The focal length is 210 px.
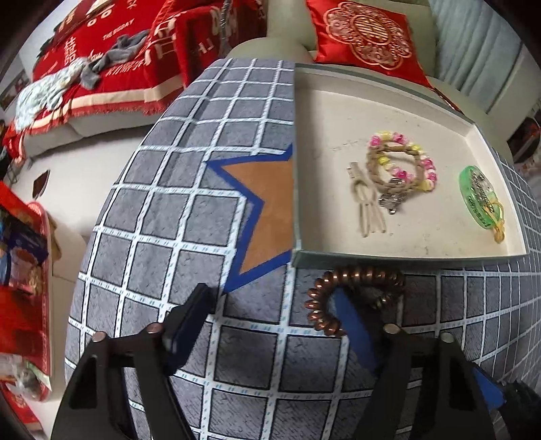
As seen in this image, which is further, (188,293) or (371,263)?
(188,293)

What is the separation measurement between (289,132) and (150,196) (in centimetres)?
13.1

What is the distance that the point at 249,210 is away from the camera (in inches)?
5.58

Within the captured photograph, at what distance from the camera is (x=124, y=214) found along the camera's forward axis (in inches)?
5.44

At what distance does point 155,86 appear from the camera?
0.486m

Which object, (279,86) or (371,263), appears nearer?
(371,263)

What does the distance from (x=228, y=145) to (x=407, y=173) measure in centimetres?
15.6

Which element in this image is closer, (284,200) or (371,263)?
(371,263)

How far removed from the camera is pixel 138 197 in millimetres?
144

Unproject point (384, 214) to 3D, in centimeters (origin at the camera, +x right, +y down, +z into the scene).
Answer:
(8.2, -1.2, 13.7)

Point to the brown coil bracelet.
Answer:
[354, 276]

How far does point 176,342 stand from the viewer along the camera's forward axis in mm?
66

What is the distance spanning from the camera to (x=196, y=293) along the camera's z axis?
0.324ft

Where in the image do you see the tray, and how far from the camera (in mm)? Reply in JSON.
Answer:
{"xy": [389, 261], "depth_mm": 94}

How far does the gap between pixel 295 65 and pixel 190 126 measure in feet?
0.429

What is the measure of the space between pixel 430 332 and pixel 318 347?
0.292 feet

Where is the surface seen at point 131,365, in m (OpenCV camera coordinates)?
(-0.057, 0.054, 0.056)

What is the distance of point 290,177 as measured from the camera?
15.2 centimetres

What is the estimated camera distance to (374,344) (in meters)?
0.064
